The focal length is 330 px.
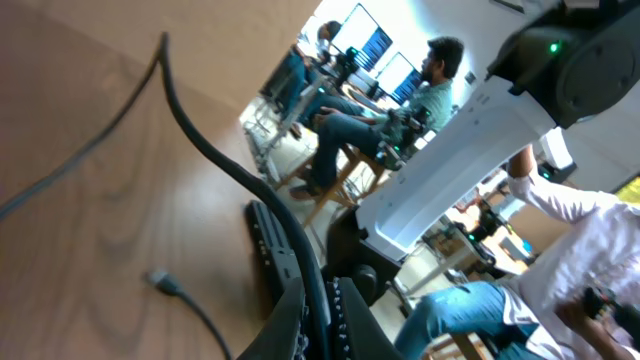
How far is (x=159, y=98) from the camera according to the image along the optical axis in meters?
0.607

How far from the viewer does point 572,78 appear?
0.240m

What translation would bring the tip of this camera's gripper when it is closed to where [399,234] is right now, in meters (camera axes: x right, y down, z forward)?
(0.079, 0.021, 0.233)

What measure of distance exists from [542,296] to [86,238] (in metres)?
1.415

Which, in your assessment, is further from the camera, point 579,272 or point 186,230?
point 579,272

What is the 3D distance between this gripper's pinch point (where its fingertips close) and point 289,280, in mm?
351

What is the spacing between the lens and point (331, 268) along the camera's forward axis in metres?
0.360

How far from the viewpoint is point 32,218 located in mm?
296

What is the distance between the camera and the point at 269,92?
128.86 inches

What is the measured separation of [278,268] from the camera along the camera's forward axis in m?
0.436

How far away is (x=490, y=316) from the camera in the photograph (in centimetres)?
114.1

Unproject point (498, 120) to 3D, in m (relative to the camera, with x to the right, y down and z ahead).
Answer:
(0.152, -0.052, 0.278)

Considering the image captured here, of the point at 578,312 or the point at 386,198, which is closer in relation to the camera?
the point at 386,198

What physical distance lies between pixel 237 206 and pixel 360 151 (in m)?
1.574

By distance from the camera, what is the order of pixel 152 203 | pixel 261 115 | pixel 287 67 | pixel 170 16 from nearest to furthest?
pixel 152 203
pixel 170 16
pixel 287 67
pixel 261 115

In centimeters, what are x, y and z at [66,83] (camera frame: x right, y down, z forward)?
(-36.7, -13.9, 46.0)

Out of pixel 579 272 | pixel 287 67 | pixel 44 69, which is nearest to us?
pixel 44 69

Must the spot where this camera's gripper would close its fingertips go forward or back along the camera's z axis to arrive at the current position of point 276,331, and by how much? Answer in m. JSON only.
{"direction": "back", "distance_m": 0.031}

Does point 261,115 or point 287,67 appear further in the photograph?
point 261,115

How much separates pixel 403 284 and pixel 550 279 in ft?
5.812

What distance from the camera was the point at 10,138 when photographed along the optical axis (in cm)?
34.0

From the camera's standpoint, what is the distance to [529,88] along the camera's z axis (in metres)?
0.263

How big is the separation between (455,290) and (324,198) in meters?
1.243

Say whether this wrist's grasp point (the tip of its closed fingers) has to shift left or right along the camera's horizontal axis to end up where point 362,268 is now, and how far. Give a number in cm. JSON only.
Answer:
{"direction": "right", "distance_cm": 4.1}

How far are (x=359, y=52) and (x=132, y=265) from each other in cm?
272.0

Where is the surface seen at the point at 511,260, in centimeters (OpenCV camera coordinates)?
(109.0, 46.2, 185.8)

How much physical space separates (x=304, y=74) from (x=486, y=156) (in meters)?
2.820
